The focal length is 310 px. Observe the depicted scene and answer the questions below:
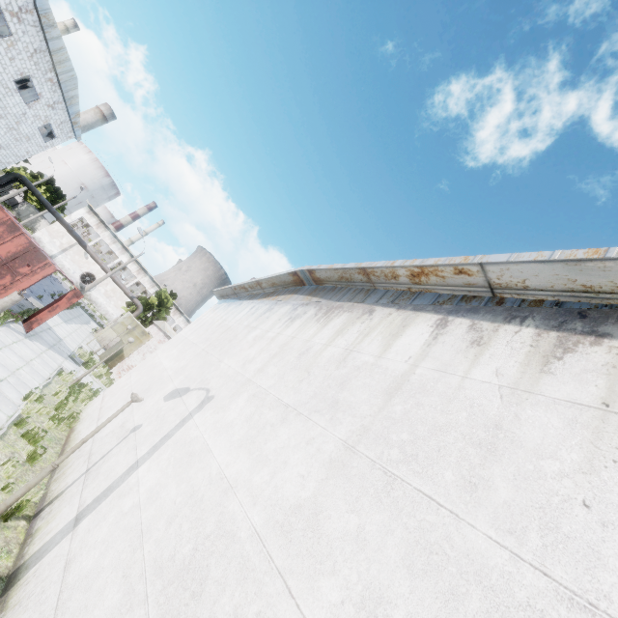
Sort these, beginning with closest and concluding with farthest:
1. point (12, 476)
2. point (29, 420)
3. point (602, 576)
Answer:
point (602, 576)
point (12, 476)
point (29, 420)

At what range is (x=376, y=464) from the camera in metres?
3.30

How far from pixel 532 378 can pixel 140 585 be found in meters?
5.09

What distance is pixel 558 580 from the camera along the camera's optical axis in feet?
6.35

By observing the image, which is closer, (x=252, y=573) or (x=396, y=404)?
(x=252, y=573)

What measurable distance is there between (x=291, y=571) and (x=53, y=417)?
11968 mm

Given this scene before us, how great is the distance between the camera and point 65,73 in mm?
21438

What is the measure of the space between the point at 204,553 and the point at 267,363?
364 centimetres

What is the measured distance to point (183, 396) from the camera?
802cm

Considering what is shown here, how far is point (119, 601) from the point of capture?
147 inches

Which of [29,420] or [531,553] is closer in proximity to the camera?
[531,553]

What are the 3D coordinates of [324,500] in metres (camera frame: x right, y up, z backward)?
(0.17, -2.04, -3.29)

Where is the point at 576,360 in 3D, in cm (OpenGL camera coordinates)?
(262, -50, -302)

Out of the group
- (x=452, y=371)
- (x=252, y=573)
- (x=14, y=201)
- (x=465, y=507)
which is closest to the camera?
(x=465, y=507)

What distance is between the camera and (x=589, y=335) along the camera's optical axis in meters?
3.16

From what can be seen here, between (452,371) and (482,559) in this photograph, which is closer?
(482,559)

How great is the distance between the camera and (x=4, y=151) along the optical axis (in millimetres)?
25344

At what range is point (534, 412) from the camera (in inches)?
112

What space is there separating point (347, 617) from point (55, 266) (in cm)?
1939

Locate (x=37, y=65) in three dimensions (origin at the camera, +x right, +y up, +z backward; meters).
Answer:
(-17.43, 15.63, -19.81)

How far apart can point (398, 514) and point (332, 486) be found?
0.82 metres

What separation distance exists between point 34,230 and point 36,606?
76896mm

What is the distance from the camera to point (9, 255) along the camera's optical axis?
1562 centimetres
